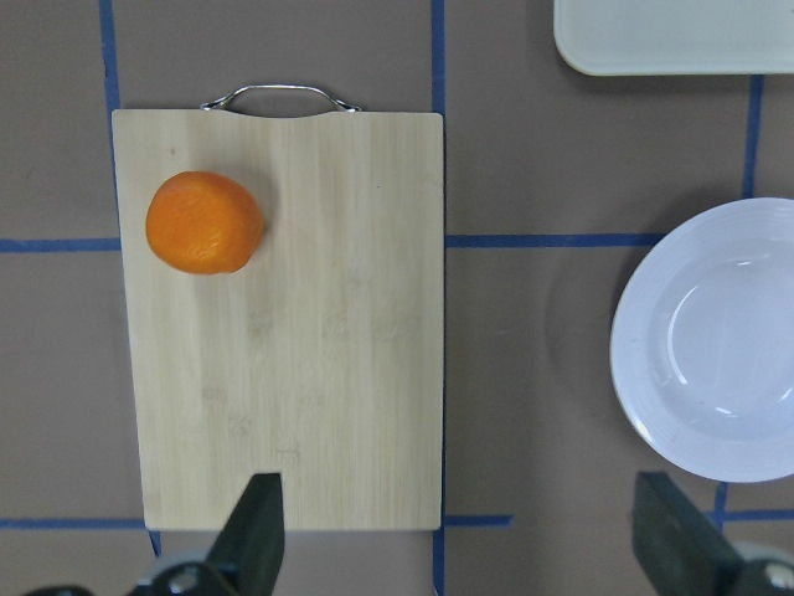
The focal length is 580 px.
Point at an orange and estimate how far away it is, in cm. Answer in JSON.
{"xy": [205, 222], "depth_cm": 36.7}
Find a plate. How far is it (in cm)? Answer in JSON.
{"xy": [701, 350], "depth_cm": 46.3}
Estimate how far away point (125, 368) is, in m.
0.464
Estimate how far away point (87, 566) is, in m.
0.495
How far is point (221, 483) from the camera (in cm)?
47.2
